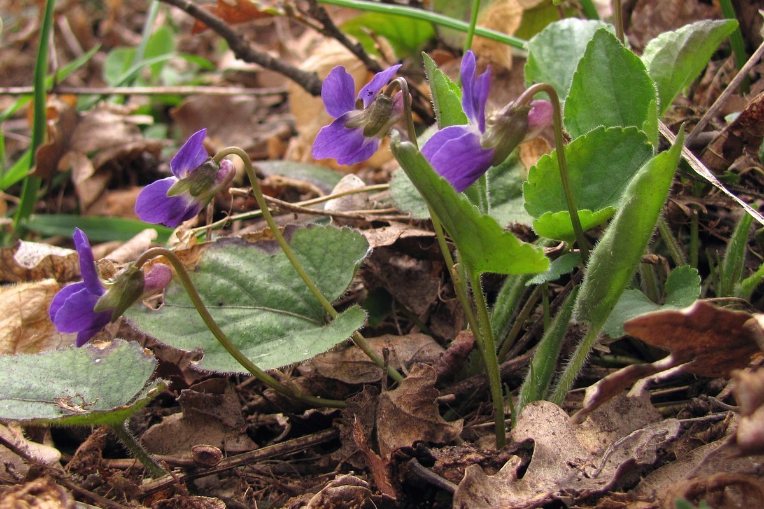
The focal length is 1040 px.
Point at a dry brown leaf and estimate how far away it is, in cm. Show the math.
Position in the image: (363, 366)
Endpoints: (299, 371), (440, 345)
Size in pixels = sqrt((440 - 299)^2 + (371 - 345)^2) = 143 px
Real size ≈ 2.7 cm
Distance = focal length * real size / size in pixels = 1040 * 2.7 / 143 = 19.6 cm
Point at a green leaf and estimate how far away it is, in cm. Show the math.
Position in the image: (263, 299)
Endpoints: (141, 329), (366, 254)
Size in pixels = sqrt((366 - 141)^2 + (329 - 254)^2) = 237 px
Real size ≈ 4.4 cm
Distance = focal length * real size / size in pixels = 1040 * 4.4 / 237 = 19.3 cm
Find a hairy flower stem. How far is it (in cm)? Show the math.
Position in the image: (295, 261)
Endpoints: (229, 146), (398, 382)
Size in pixels = sqrt((398 - 229)^2 + (382 - 146)^2) = 290 px
Real size ≈ 5.2 cm
Distance = focal length * real size / size in pixels = 1040 * 5.2 / 290 = 18.6 cm
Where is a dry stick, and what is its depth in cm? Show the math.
Position in the image: (243, 460)
Endpoints: (141, 490), (337, 431)
Size in pixels = sqrt((337 - 141)^2 + (490 - 431)^2) = 205 px
Real size ≈ 3.7 cm
Distance = focal length * real size / size in pixels = 1040 * 3.7 / 205 = 18.8 cm
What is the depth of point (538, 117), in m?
0.166
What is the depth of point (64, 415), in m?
0.169
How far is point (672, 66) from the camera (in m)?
0.196
